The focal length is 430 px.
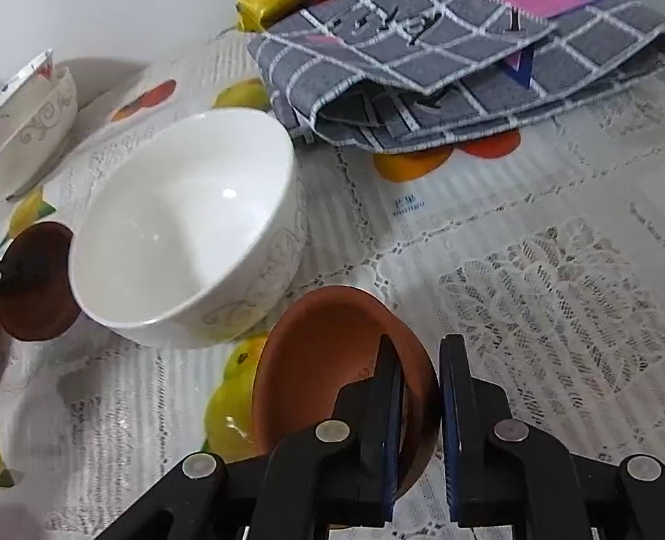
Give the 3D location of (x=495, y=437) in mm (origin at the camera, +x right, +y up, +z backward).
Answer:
(30, -33, -75)

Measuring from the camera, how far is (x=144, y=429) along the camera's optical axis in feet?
0.615

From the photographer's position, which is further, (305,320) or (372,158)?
(372,158)

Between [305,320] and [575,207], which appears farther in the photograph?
[575,207]

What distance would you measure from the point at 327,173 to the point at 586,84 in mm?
161

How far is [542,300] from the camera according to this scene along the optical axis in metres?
0.158

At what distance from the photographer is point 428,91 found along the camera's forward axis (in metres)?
0.205

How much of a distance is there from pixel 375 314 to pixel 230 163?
0.131 meters

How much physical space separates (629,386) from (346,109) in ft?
0.623

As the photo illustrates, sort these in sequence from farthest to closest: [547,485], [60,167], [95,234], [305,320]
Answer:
[60,167] > [95,234] > [305,320] > [547,485]

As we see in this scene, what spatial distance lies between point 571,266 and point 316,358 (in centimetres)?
11.2

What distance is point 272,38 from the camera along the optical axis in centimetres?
26.9

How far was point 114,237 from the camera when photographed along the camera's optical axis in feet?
0.665

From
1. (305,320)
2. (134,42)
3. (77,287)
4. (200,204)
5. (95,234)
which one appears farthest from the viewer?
(134,42)

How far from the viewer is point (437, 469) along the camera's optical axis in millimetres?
139

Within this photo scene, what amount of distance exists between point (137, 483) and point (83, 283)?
9.3 cm

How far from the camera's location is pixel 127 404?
198 millimetres

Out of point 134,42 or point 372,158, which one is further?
point 134,42

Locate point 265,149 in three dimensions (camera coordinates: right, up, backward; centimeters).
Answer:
(-3.2, 5.5, -19.4)

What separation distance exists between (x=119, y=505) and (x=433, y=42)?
1.049 ft

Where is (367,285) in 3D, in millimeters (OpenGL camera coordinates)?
(15, -7, -193)

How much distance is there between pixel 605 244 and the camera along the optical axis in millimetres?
159

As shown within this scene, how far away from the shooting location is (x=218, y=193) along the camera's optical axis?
221 millimetres
